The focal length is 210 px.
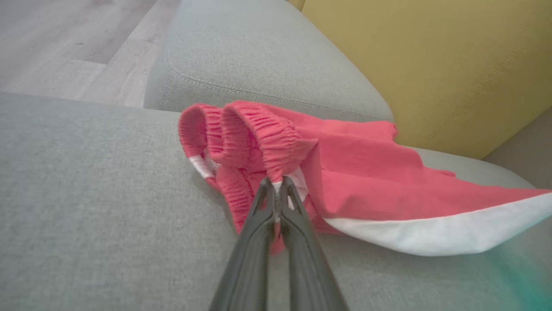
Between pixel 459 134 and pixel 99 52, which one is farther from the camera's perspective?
pixel 99 52

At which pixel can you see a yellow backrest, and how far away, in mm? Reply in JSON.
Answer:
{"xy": [431, 65], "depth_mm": 493}

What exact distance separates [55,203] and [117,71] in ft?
3.133

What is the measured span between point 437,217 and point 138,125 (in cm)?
26.6

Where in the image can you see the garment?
[366,173]

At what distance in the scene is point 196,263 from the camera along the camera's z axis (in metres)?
0.119

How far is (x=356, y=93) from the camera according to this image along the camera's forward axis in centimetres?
48.1

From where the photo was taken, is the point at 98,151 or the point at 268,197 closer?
the point at 268,197

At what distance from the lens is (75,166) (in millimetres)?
140

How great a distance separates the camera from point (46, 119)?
163 mm

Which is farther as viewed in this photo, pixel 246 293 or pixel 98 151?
pixel 98 151

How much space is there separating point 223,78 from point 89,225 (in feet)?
0.990

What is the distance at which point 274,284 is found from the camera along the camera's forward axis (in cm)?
11.7

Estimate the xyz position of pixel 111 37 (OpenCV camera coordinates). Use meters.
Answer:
(-0.800, -0.622, 0.984)

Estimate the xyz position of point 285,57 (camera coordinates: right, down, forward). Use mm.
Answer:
(20, -231, 450)

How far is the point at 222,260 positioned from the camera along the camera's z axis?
0.407 ft

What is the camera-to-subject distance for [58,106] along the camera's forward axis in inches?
7.00

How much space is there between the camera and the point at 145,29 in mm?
1147

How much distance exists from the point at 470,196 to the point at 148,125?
0.973 feet
